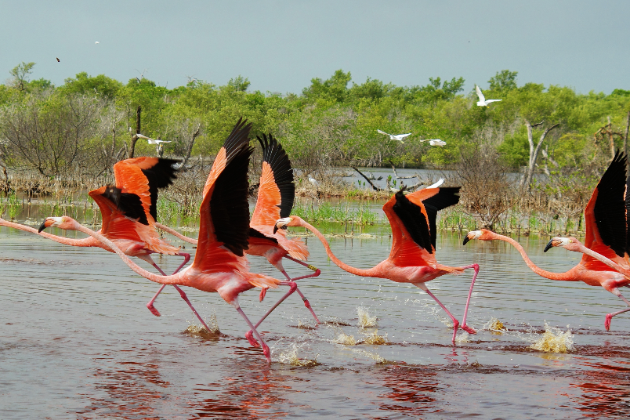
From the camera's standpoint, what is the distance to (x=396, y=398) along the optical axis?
11.8m

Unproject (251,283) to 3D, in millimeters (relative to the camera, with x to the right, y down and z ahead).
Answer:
(-617, 717, 14448)

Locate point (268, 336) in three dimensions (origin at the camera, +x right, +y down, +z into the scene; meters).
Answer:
(-0.51, 1.39, 16.23)

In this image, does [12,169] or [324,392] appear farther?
[12,169]

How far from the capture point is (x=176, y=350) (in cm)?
1463

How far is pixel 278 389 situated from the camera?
12145 mm

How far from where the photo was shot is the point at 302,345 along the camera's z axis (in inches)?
605

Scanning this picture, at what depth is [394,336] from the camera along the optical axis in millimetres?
16568

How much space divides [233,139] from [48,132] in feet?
189

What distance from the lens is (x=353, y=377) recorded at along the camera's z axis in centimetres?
1299

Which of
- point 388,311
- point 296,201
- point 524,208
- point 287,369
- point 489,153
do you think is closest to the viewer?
point 287,369

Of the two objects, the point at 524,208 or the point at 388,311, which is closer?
the point at 388,311

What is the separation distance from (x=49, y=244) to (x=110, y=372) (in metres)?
20.6

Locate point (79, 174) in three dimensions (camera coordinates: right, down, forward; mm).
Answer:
(-9400, -1423, 58933)

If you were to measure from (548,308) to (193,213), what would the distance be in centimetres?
2351

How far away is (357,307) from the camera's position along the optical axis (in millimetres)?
19550

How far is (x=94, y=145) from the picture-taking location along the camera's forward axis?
73.7 m

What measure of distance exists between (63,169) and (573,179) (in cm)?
2560

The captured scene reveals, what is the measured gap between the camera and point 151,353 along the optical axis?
46.6 ft

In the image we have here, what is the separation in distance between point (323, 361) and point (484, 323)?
4620 mm

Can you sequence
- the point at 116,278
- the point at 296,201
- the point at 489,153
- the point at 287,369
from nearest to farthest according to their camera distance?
1. the point at 287,369
2. the point at 116,278
3. the point at 296,201
4. the point at 489,153

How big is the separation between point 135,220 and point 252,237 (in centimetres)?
193

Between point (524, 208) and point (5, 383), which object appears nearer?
point (5, 383)
